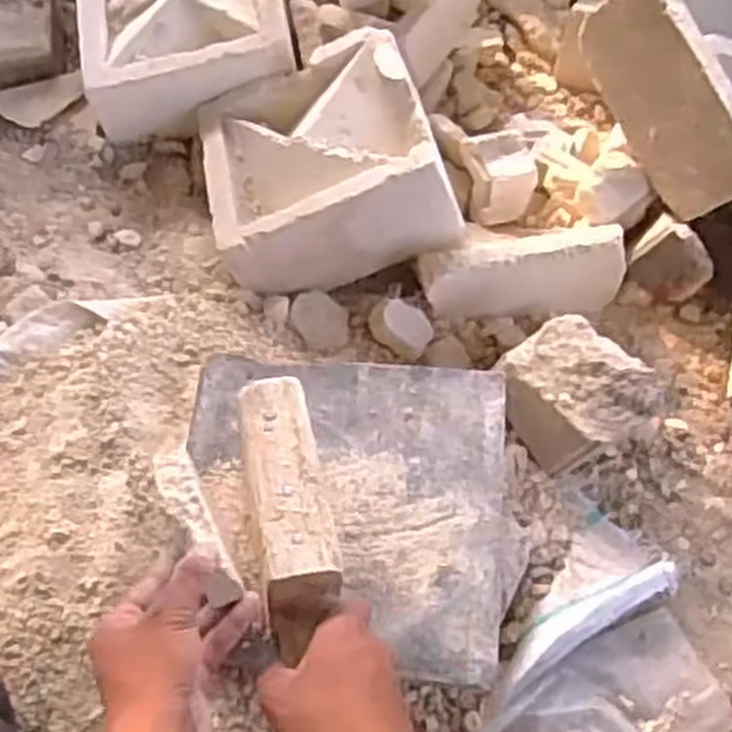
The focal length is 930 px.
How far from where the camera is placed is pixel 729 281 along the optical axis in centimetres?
89.5

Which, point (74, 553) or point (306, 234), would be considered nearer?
point (74, 553)

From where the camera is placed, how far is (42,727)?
0.624 metres

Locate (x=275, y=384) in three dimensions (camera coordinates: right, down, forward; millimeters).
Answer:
(-62, 13, 630)

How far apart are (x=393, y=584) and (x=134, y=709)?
0.237 m

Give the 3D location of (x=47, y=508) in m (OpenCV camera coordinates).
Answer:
(-0.240, 0.108, 0.684)

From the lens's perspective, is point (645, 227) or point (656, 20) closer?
point (656, 20)

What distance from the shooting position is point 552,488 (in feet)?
2.565

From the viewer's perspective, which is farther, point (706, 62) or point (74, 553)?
point (706, 62)

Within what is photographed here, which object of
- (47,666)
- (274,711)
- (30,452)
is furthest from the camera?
(30,452)

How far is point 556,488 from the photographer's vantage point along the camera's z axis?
0.782 meters

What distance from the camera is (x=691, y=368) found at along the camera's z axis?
85.6 cm

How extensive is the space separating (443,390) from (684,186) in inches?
11.73

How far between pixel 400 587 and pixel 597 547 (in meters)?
0.182

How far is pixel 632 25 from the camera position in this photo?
32.00 inches

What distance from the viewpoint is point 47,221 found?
0.903m

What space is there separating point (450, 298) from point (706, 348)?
0.241 m

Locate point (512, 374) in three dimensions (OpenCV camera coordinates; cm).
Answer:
(11.6, 0.8, 75.8)

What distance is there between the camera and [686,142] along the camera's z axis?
0.820 m

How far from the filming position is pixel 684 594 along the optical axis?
0.745 meters

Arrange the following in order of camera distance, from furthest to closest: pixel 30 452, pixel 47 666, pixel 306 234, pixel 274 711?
pixel 306 234
pixel 30 452
pixel 47 666
pixel 274 711

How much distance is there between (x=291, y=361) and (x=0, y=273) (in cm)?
31.7

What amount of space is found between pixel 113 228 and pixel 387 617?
18.62 inches
